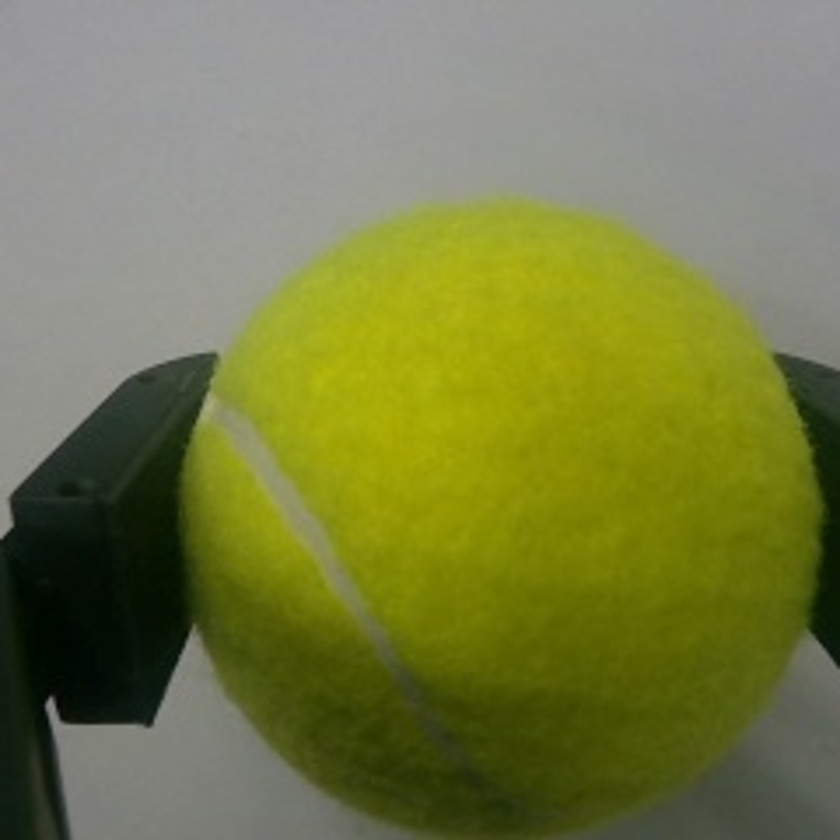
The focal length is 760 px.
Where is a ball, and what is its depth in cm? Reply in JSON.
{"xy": [502, 488], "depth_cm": 6.4}
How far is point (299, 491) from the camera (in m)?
0.068
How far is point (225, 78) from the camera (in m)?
0.231
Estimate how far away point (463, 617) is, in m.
0.064
